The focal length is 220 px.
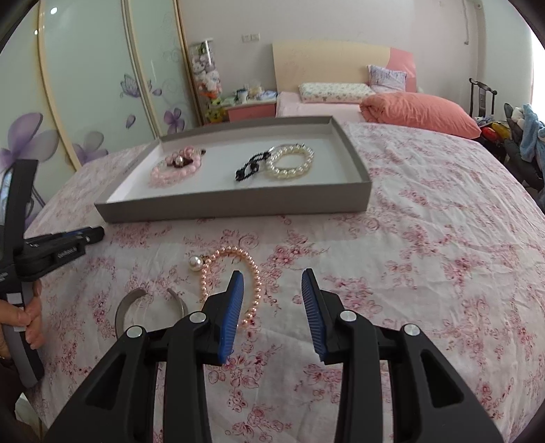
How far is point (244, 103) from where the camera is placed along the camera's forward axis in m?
1.756

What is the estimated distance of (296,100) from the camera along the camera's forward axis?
1618 mm

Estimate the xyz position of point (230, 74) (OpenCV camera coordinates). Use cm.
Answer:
(-43.3, -151.2, 182.3)

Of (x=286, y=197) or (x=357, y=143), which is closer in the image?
(x=286, y=197)

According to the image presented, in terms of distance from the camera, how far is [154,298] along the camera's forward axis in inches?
5.98

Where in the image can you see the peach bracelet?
[257, 281]

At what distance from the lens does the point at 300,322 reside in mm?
131

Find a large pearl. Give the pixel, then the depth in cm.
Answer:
(195,263), 16.6 cm

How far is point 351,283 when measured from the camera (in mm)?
147

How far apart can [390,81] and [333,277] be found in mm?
2242

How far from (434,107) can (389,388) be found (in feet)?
4.344

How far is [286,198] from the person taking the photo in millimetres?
189

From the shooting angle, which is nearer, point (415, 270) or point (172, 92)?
point (415, 270)

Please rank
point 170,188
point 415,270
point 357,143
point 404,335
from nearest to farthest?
point 404,335
point 415,270
point 170,188
point 357,143

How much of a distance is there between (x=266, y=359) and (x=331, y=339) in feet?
0.225

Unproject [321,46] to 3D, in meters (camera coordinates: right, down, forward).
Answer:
(0.469, -1.665, 1.517)

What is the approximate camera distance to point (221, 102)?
185.7 centimetres

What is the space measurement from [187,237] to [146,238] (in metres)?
0.054

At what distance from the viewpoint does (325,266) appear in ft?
0.528
